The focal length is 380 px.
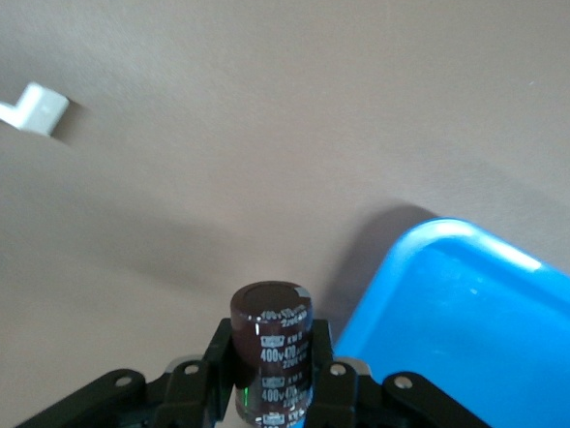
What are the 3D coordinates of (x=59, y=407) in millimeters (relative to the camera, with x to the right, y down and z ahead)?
(-60, 52, 102)

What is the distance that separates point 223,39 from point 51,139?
0.385 feet

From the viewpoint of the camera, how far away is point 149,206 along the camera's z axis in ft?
0.765

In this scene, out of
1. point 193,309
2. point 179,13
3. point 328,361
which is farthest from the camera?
point 193,309

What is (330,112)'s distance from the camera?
229 millimetres

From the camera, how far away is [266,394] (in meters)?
0.130

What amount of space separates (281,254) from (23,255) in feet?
0.519

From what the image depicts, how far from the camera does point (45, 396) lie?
0.816 ft

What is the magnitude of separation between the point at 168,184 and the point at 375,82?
14.2cm

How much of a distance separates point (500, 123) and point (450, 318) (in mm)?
133

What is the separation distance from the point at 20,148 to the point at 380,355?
0.855 feet

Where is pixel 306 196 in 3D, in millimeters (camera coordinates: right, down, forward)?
(13, -11, 237)

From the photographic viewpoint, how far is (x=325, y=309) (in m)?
0.248

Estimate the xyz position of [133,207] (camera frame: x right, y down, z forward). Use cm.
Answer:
(-9.3, -0.4, 23.3)

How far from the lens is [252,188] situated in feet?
0.768

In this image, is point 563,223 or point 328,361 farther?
point 563,223

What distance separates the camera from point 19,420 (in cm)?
25.0

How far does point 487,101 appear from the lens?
23.3cm

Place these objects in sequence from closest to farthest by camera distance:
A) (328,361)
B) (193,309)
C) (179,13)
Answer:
1. (328,361)
2. (179,13)
3. (193,309)

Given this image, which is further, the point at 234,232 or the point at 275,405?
the point at 234,232

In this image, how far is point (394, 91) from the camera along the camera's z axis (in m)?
0.229

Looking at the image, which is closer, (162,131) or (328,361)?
(328,361)

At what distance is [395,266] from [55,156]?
21.0 cm
